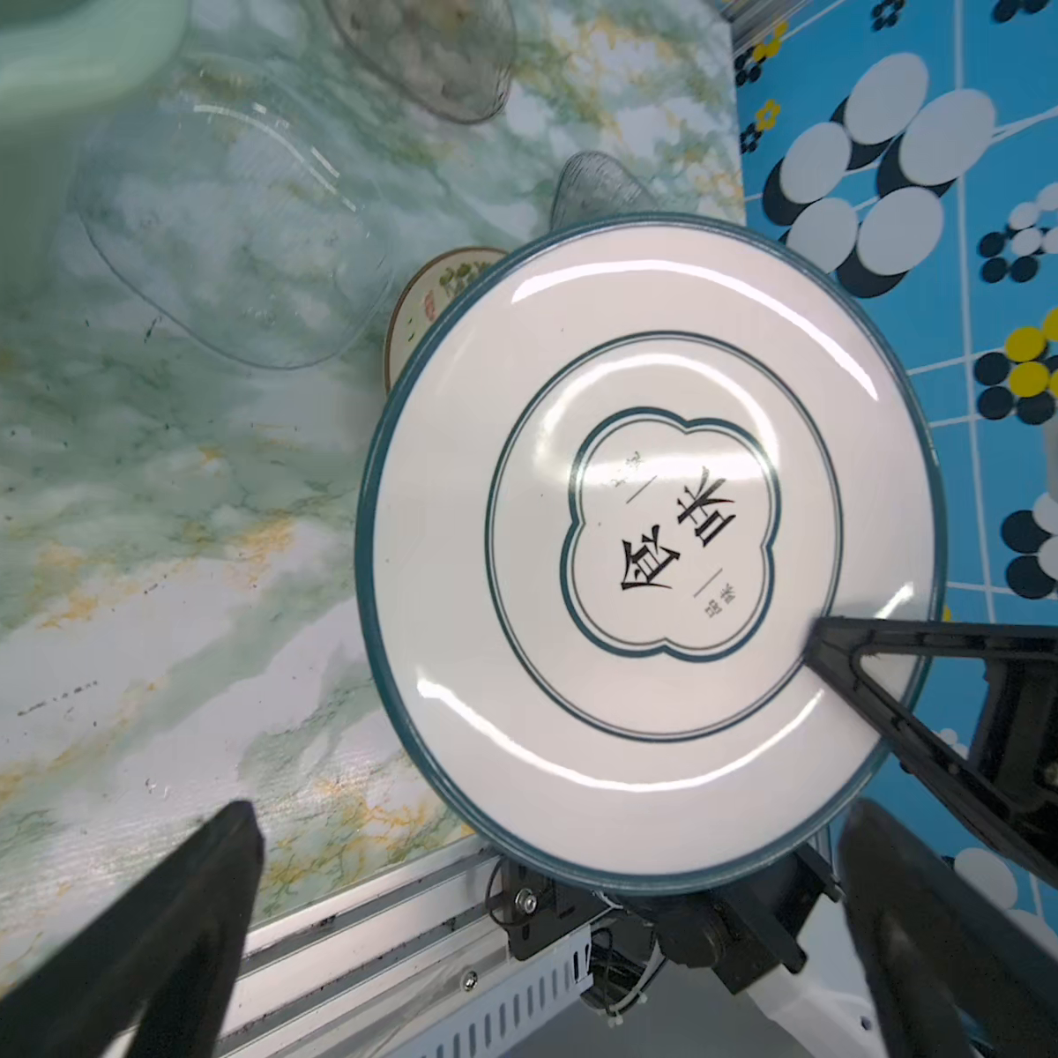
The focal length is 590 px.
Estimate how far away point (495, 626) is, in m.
0.17
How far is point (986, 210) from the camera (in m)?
0.53
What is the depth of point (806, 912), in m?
0.33
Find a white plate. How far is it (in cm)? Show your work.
Position in the image: (654, 475)
Endpoints: (522, 858), (771, 242)
Apparent size = √((771 - 522)² + (858 - 242)²) = 664 px
True size ≈ 18.8 cm
Depth = focal length · true size / apparent size = 590 · 18.8 / 664 = 16.7 cm
